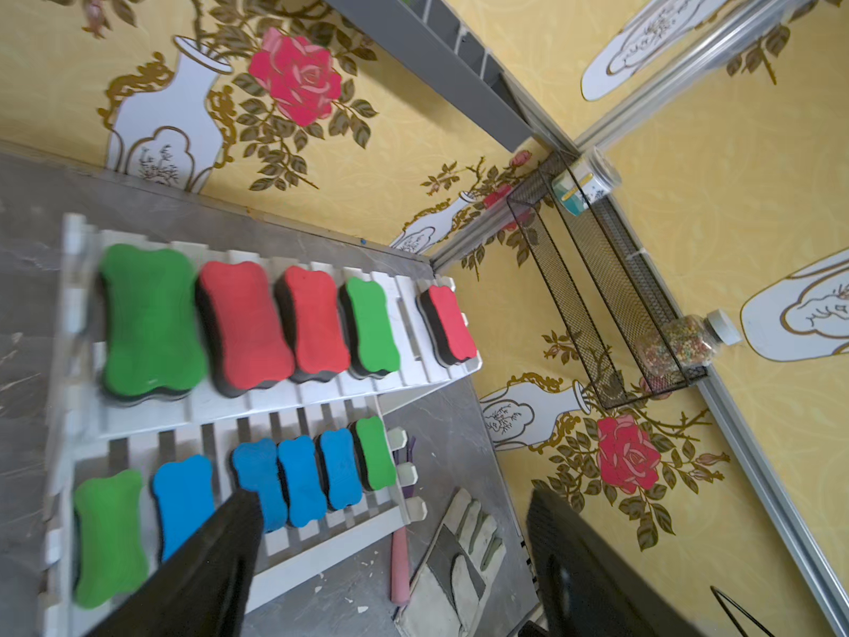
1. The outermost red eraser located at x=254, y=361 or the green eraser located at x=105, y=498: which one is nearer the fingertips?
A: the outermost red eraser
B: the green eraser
A
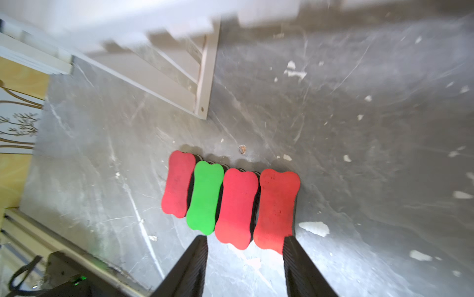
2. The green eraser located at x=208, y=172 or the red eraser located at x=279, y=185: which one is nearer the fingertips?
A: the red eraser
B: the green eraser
A
